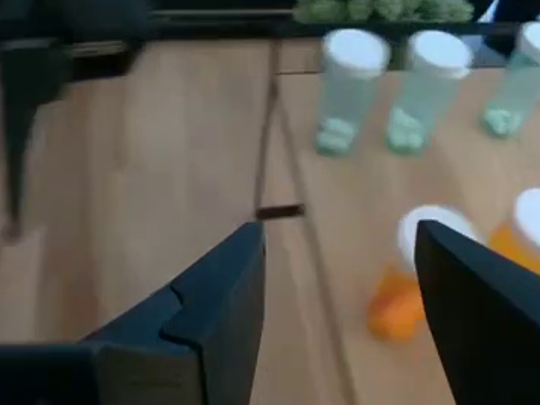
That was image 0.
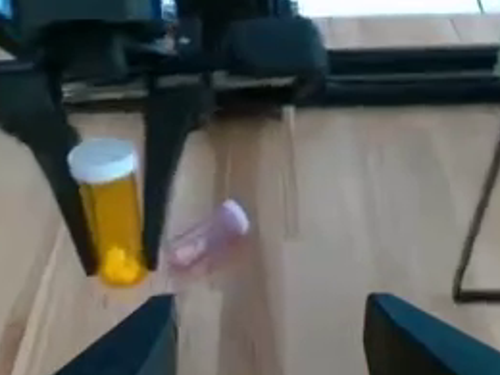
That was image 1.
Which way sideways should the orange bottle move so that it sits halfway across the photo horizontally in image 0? Left
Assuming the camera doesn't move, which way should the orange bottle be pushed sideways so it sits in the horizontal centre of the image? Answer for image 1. Right
